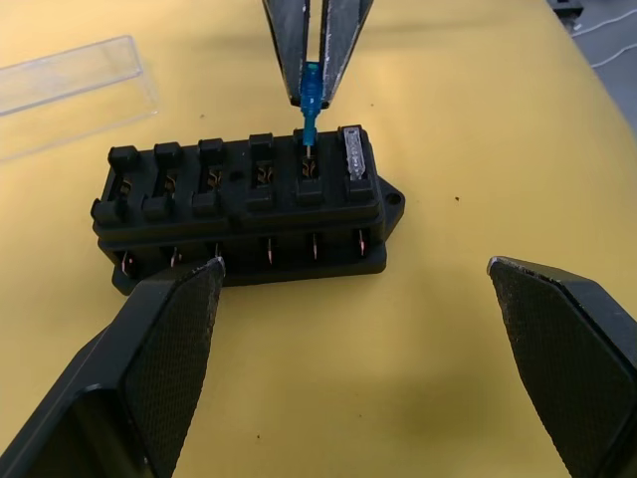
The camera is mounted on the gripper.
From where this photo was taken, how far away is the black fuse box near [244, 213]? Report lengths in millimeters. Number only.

125

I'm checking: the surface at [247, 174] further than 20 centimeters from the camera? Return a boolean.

False

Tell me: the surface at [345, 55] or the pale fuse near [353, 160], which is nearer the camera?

surface at [345, 55]

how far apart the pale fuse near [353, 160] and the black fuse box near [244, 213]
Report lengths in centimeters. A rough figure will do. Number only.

4

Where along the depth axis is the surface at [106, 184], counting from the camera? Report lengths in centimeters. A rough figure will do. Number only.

14

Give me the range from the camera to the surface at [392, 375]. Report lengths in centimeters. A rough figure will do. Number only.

12

